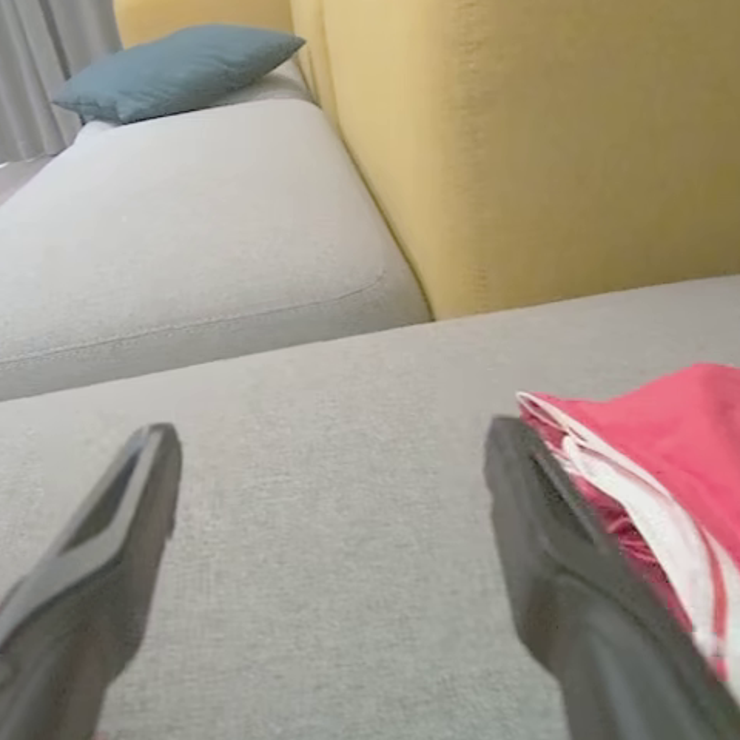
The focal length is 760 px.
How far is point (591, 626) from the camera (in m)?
0.076
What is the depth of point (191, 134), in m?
1.319
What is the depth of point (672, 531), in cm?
23.9
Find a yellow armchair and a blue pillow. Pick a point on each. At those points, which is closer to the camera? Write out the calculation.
Yellow armchair: at (565, 10), depth ≈ 51.0 cm
Blue pillow: at (161, 79), depth ≈ 165.6 cm
Compare the depths: 51.0 < 165.6
Closer: yellow armchair
